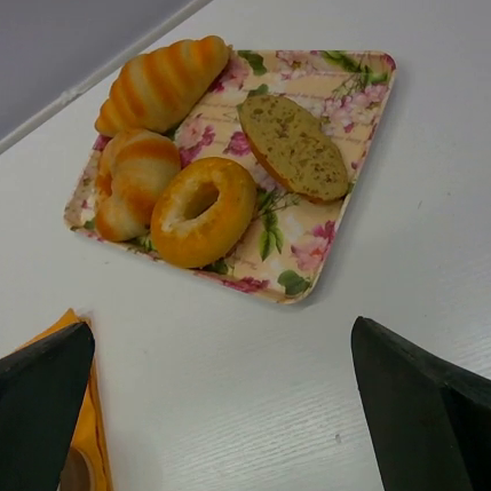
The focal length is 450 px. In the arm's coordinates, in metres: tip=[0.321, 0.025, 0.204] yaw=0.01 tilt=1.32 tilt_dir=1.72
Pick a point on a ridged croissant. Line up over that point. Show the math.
Ridged croissant: pixel (159, 85)
Going straight down, the gripper lands at: (363, 397)
Error right in the picture ≈ -0.137 m
Error up in the picture ≈ 0.280 m
Picture right, in the arm's axes = (cos(yaw), sin(yaw)) = (cos(0.01), sin(0.01)) = (1.000, 0.010)
Picture up, in the arm's axes = (-sin(yaw), cos(yaw)) = (-0.010, 1.000)
Move = error right * picture right + error up * picture up = -0.137 * (1.000, 0.010) + 0.280 * (-0.010, 1.000) = (-0.140, 0.279) m
Target = tip + move = (0.321, 0.025) + (-0.140, 0.279) = (0.181, 0.304) m
Length of the move = sqrt((-0.140)^2 + 0.279^2) = 0.312 m
Already lined up (within 0.02 m)? 0.312 >= 0.02, so no
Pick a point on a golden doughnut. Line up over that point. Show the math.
Golden doughnut: pixel (205, 208)
Going straight down, the gripper lands at: (363, 397)
Error right in the picture ≈ -0.104 m
Error up in the picture ≈ 0.156 m
Picture right, in the arm's axes = (cos(yaw), sin(yaw)) = (cos(0.01), sin(0.01)) = (1.000, 0.010)
Picture up, in the arm's axes = (-sin(yaw), cos(yaw)) = (-0.010, 1.000)
Move = error right * picture right + error up * picture up = -0.104 * (1.000, 0.010) + 0.156 * (-0.010, 1.000) = (-0.106, 0.155) m
Target = tip + move = (0.321, 0.025) + (-0.106, 0.155) = (0.215, 0.180) m
Length of the move = sqrt((-0.106)^2 + 0.155^2) = 0.188 m
Already lined up (within 0.02 m)? 0.188 >= 0.02, so no
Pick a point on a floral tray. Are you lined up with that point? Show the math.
Floral tray: pixel (276, 262)
Going straight down, the gripper lands at: (363, 397)
Error right in the picture ≈ -0.054 m
Error up in the picture ≈ 0.105 m
Picture right, in the arm's axes = (cos(yaw), sin(yaw)) = (cos(0.01), sin(0.01)) = (1.000, 0.010)
Picture up, in the arm's axes = (-sin(yaw), cos(yaw)) = (-0.010, 1.000)
Move = error right * picture right + error up * picture up = -0.054 * (1.000, 0.010) + 0.105 * (-0.010, 1.000) = (-0.055, 0.104) m
Target = tip + move = (0.321, 0.025) + (-0.055, 0.104) = (0.266, 0.129) m
Length of the move = sqrt((-0.055)^2 + 0.104^2) = 0.118 m
Lined up (within 0.02 m)? 0.118 >= 0.02, so no
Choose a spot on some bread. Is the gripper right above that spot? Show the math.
Bread: pixel (286, 140)
Going straight down, the gripper lands at: (363, 397)
Error right in the picture ≈ -0.025 m
Error up in the picture ≈ 0.185 m
Picture right, in the arm's axes = (cos(yaw), sin(yaw)) = (cos(0.01), sin(0.01)) = (1.000, 0.010)
Picture up, in the arm's axes = (-sin(yaw), cos(yaw)) = (-0.010, 1.000)
Move = error right * picture right + error up * picture up = -0.025 * (1.000, 0.010) + 0.185 * (-0.010, 1.000) = (-0.027, 0.185) m
Target = tip + move = (0.321, 0.025) + (-0.027, 0.185) = (0.294, 0.210) m
Length of the move = sqrt((-0.027)^2 + 0.185^2) = 0.187 m
Lined up (within 0.02 m)? 0.187 >= 0.02, so no
